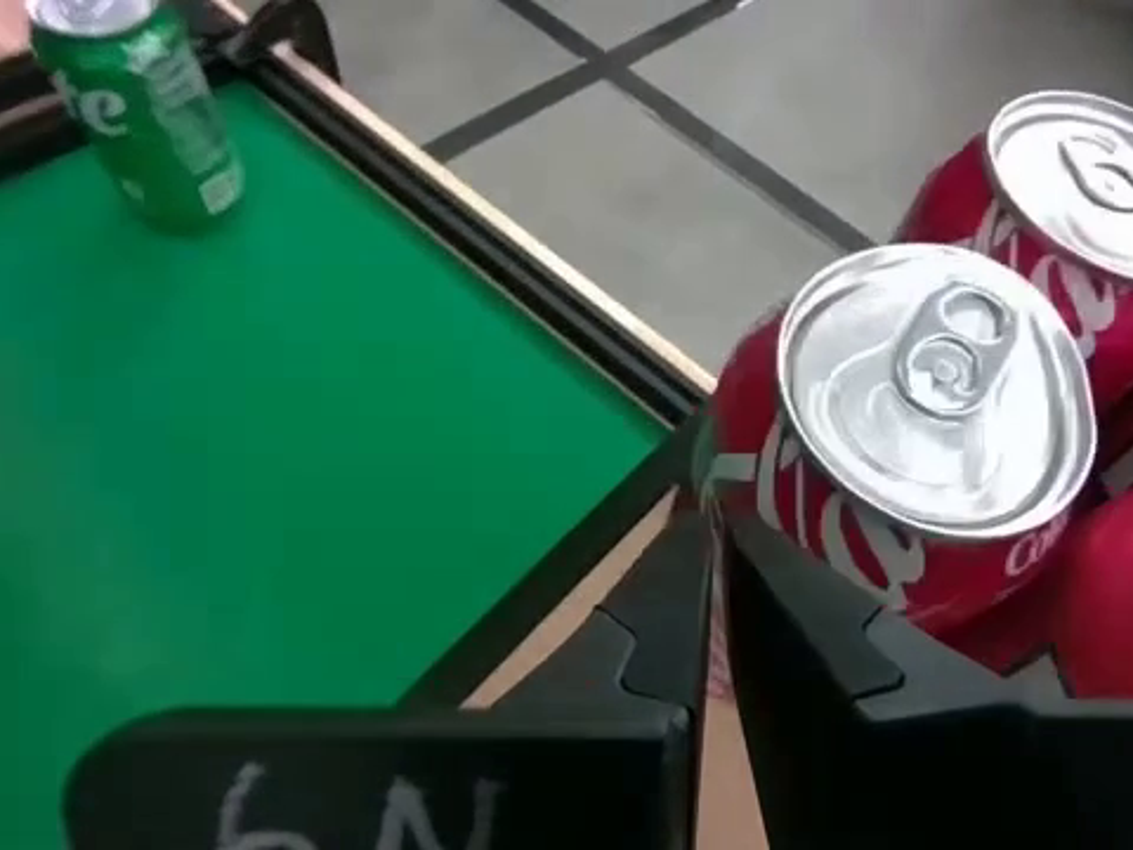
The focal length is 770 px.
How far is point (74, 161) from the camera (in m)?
0.456
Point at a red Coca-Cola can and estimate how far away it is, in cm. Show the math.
Position in the image: (940, 414)
Edge pixels: (754, 331), (1068, 505)
Size in the image = √((1068 − 754)² + (505 − 331)²) = 359 px
Actual size ≈ 5.5 cm
Distance = focal length × actual size / size in the image = 770 × 5.5 / 359 = 11.8 cm
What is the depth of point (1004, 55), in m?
2.149
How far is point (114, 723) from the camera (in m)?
0.313
